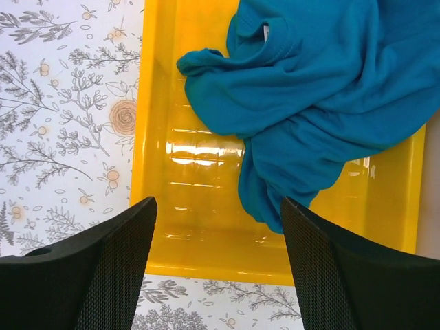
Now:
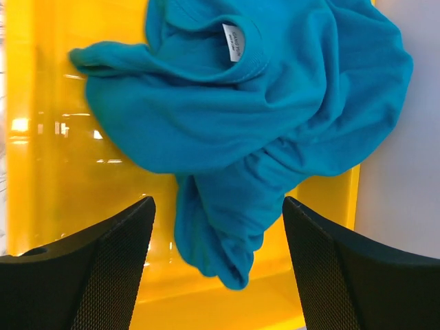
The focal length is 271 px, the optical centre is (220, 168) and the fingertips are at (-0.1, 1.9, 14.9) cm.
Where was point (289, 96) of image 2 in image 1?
[308, 67]
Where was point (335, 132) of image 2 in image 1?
[378, 100]
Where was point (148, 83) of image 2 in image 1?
[214, 72]
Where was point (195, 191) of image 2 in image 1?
[251, 151]
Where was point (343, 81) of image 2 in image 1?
[386, 53]
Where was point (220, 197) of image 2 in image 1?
[265, 154]
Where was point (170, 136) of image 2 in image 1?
[229, 107]
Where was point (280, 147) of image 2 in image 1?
[320, 115]
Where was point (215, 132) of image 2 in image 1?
[257, 101]
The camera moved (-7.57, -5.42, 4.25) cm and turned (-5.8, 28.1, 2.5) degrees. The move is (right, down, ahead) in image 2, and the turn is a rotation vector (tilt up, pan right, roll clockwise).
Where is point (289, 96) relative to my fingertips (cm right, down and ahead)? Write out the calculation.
Match in image 1: (308, 67)
Lens distortion: small
Corrected for the turn = (308, 67) rotated by (5.8, -28.1, -2.5) degrees = (167, 37)
Disparity in x = 167 - 289 = -122 px
Pixels from centre = 167 - 220 = -53 px
Depth = (focal length * move right - pixels from centre * move ahead) / disparity = (271 * (-7.57) - (-53) * 4.25) / (-122) = (-2051.47 - (-225.25)) / (-122) = -1826.22 / (-122) = 15.0 cm
Right of the camera = (x - centre x) * depth / focal length = (289 - 220) * 15.0 / 271 = 3.8 cm
Down from the camera = (y - centre y) * depth / focal length = (96 - 168) * 15.0 / 271 = -4.0 cm
Offset = (right, down, depth) - fingertips = (3.8, -4.0, 15.0) - (-0.1, 1.9, 14.9) = (3.9, -5.9, 0.1) cm
Between the fingers? no
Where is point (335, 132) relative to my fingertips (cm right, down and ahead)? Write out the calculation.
Match in image 1: (378, 100)
Lens distortion: small
Corrected for the turn = (378, 100) rotated by (5.8, -28.1, -2.5) degrees = (229, 78)
Disparity in x = 229 - 335 = -106 px
Pixels from centre = 229 - 220 = 9 px
Depth = (focal length * move right - pixels from centre * move ahead) / disparity = (271 * (-7.57) - 9 * 4.25) / (-106) = (-2051.47 - 38.25) / (-106) = -2089.72 / (-106) = 19.7 cm
Right of the camera = (x - centre x) * depth / focal length = (335 - 220) * 19.7 / 271 = 8.4 cm
Down from the camera = (y - centre y) * depth / focal length = (132 - 168) * 19.7 / 271 = -2.6 cm
Offset = (right, down, depth) - fingertips = (8.4, -2.6, 19.7) - (-0.1, 1.9, 14.9) = (8.5, -4.5, 4.8) cm
Between the fingers? no
